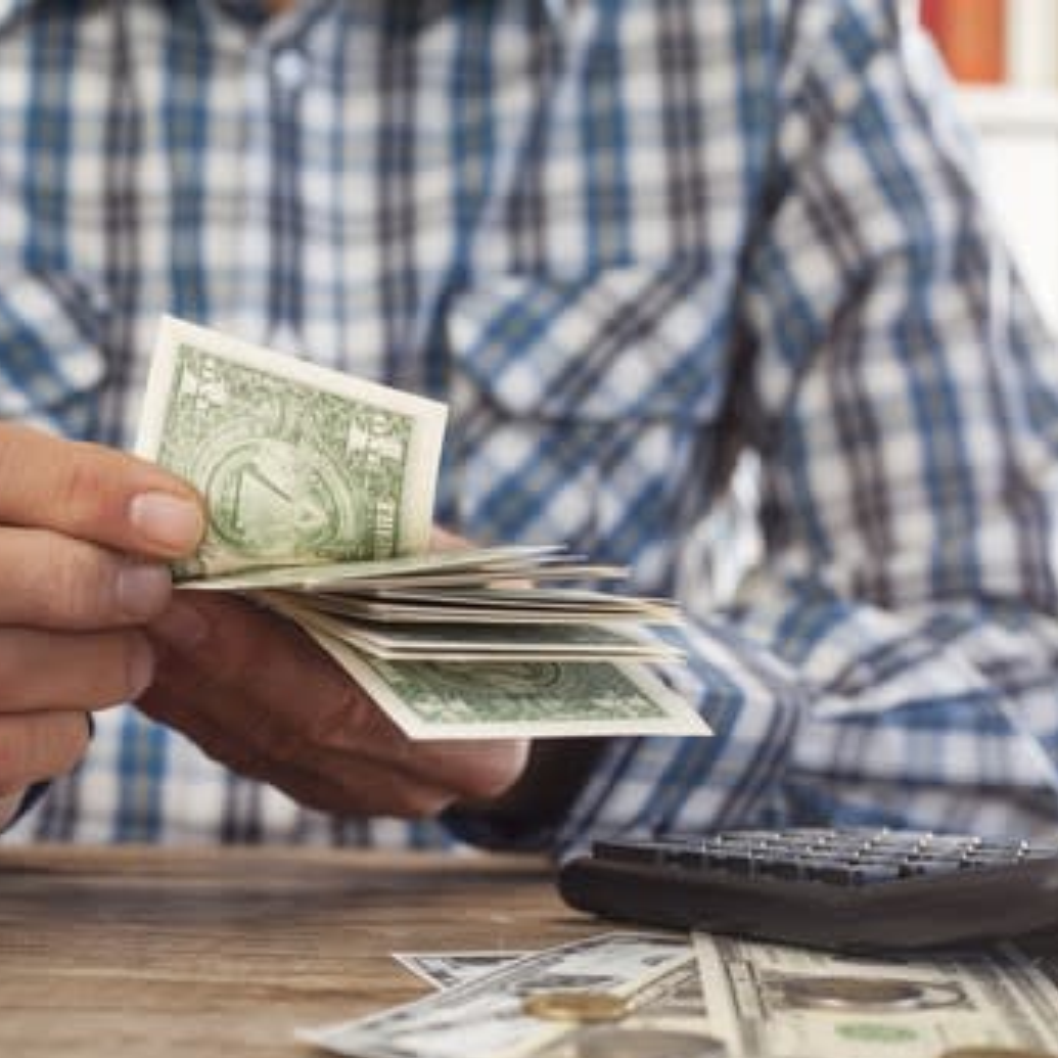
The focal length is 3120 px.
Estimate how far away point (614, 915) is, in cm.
61.4
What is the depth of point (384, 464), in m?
0.658
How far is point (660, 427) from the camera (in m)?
0.989
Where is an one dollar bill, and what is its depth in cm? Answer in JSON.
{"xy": [289, 455], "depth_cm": 66.1}
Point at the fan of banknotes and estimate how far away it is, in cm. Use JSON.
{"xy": [381, 565], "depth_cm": 59.6}
